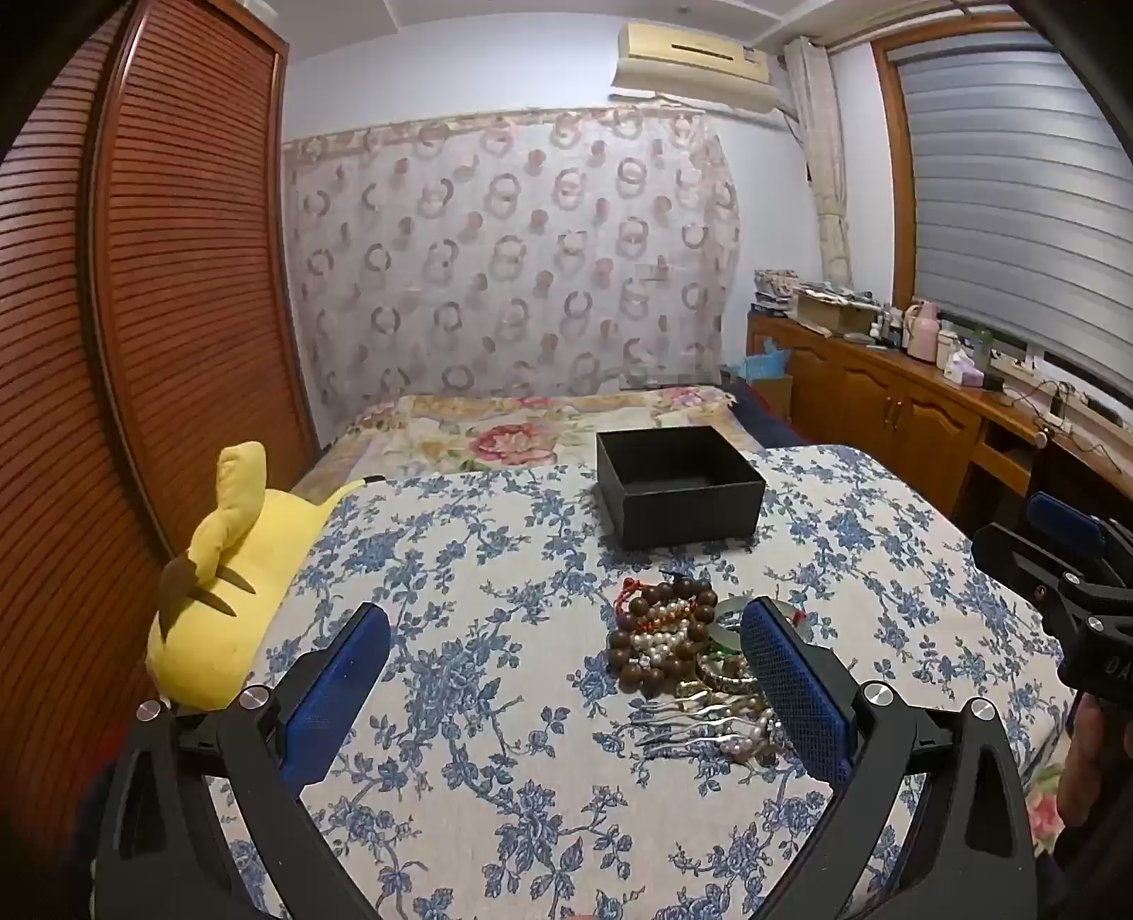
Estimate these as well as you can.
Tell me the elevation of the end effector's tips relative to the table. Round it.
6 in
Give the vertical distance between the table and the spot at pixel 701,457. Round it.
1 in
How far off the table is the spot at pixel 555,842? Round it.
0 in
